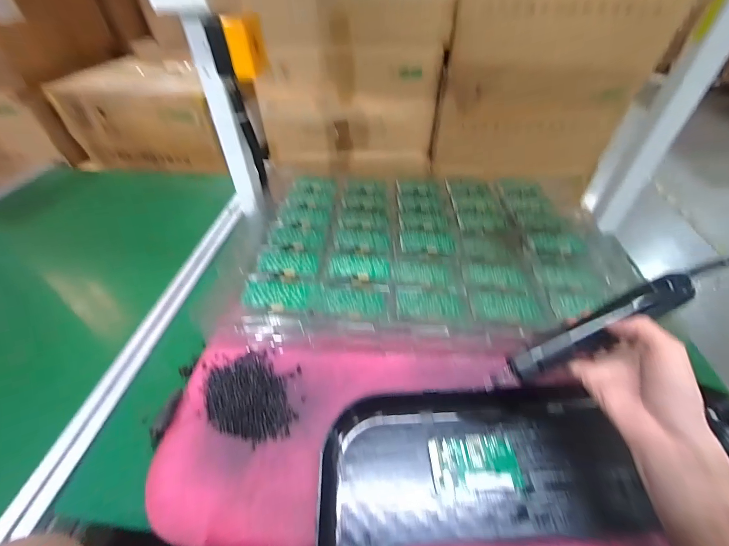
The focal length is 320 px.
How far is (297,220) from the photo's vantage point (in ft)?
2.06

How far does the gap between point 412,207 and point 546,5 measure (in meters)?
0.62

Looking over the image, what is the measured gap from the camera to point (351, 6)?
32.71 inches

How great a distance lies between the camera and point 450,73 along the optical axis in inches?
35.99

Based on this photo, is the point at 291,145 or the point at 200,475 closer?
the point at 200,475

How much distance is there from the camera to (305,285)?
19.81 inches

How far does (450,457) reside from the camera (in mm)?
362

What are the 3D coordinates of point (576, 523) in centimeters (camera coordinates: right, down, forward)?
(21.1, 25.0, 32.2)

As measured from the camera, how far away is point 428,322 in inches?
18.16

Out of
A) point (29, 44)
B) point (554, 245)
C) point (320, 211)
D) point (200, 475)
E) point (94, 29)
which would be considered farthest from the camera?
point (94, 29)

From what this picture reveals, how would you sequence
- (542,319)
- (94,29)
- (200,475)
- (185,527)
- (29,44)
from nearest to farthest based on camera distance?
(185,527) < (200,475) < (542,319) < (29,44) < (94,29)

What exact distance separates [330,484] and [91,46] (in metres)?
1.74

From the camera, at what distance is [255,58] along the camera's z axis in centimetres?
53.2

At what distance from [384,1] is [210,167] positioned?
2.373ft

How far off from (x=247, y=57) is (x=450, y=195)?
45.0cm

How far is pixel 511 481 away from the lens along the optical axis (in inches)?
13.66

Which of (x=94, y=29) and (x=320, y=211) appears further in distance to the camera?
(x=94, y=29)

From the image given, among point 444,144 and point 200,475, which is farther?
point 444,144

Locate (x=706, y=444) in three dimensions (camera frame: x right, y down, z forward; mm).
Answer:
(256, 128, 242)

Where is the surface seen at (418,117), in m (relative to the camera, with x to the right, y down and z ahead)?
(0.169, -0.485, 1.008)

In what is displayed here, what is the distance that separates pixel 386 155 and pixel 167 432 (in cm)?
95.8

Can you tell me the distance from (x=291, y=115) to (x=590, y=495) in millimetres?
1071

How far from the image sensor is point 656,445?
0.26 meters
